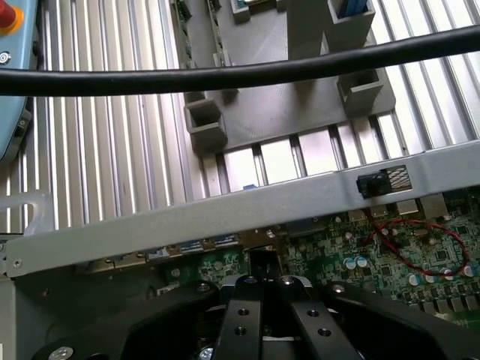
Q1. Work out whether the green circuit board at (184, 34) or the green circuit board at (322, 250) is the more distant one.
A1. green circuit board at (184, 34)

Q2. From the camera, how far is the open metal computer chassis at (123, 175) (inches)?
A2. 12.7

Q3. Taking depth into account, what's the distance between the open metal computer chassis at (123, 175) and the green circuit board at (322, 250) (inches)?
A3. 8.7

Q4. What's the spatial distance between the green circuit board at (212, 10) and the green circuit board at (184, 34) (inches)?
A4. 1.6

